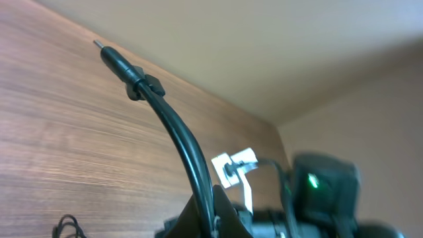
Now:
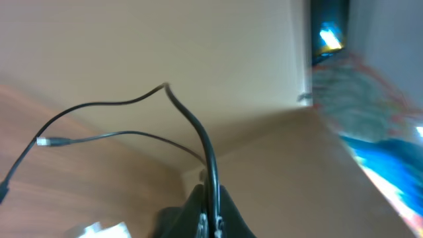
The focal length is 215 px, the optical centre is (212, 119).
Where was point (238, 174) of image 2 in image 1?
[347, 125]
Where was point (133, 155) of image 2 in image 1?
[228, 108]
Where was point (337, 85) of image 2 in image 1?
out of view
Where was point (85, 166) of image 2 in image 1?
[189, 118]
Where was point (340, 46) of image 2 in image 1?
out of view
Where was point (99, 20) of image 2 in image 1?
out of view
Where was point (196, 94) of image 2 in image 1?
[293, 30]
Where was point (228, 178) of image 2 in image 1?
[333, 130]
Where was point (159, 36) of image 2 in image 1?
out of view
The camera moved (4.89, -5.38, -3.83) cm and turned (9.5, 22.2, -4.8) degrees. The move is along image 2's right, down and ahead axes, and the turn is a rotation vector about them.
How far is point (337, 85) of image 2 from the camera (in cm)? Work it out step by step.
Same point in image 1: out of view, so can't triangulate
Depth by eye ≈ 268.8 cm
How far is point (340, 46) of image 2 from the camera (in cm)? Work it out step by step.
Same point in image 1: out of view, so can't triangulate
Depth by eye ≈ 287.7 cm
